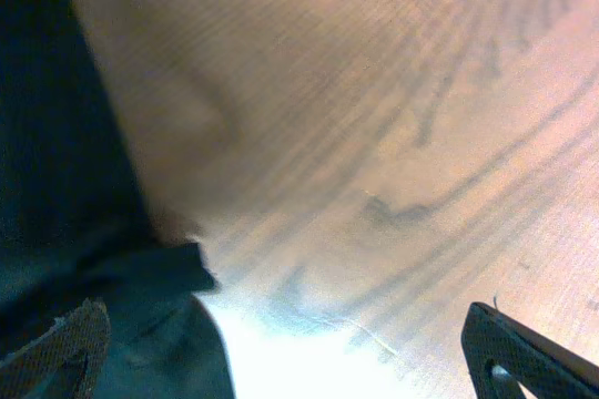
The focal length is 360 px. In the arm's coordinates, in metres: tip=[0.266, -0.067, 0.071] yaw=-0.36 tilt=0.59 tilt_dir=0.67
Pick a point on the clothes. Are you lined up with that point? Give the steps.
Clothes: at (12, 166)
Going straight down, the gripper lands at: (229, 281)
Error right in the image ≈ -0.090 m
Error up in the image ≈ 0.049 m
Image right, in the arm's axes = (cos(yaw), sin(yaw)) = (cos(-0.36), sin(-0.36)) = (0.936, -0.352)
Image up, in the arm's axes = (-sin(yaw), cos(yaw)) = (0.352, 0.936)
Move = error right × image right + error up × image up = -0.090 × (0.936, -0.352) + 0.049 × (0.352, 0.936) = (-0.067, 0.078) m
Goal = tip + move = (0.266, -0.067) + (-0.067, 0.078) = (0.199, 0.011) m
Distance to move = √((-0.067)² + 0.078²) = 0.103 m
Lined up (within 0.02 m)? 0.103 ≥ 0.02, so no
